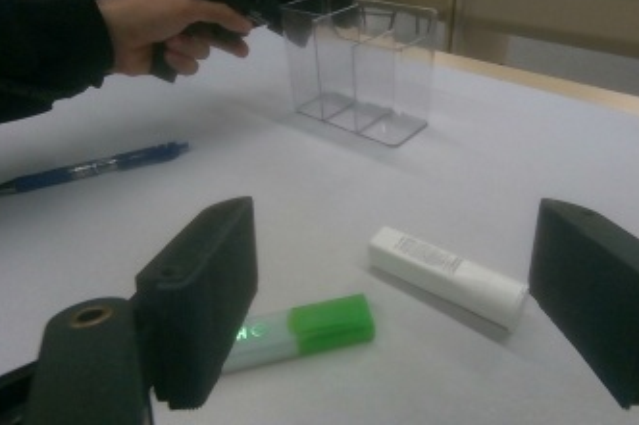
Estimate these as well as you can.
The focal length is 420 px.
At its longest, the white eraser measures roughly 8.9 cm.
From the image, the width of the white eraser is estimated at 2.4 cm.
